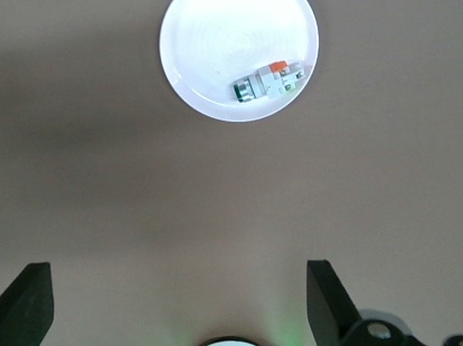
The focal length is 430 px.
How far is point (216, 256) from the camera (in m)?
0.617
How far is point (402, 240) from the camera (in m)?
0.601
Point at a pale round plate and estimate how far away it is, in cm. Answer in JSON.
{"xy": [239, 20], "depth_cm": 50.2}
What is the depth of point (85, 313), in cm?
65.7
